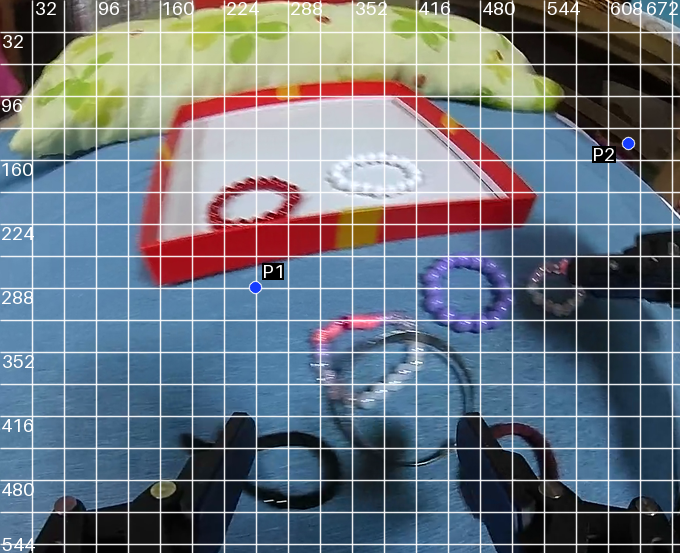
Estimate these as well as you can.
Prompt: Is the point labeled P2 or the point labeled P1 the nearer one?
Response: The point labeled P1.

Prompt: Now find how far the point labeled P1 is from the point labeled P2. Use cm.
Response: ~86 cm.

